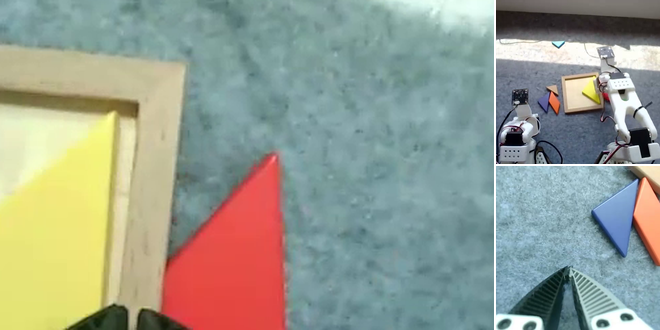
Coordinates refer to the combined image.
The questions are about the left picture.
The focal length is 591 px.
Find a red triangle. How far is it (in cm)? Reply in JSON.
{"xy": [236, 279], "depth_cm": 14.2}
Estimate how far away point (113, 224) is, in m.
0.14
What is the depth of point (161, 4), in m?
0.14
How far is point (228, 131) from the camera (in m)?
0.14
